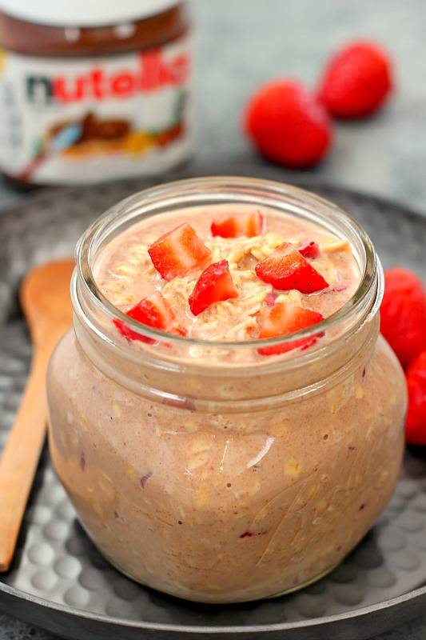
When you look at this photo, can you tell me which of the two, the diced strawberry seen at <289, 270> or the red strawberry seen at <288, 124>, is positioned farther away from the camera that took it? The red strawberry
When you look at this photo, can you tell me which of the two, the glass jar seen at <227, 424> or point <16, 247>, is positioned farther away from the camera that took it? Point <16, 247>
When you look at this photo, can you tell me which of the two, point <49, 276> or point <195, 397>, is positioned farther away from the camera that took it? Point <49, 276>
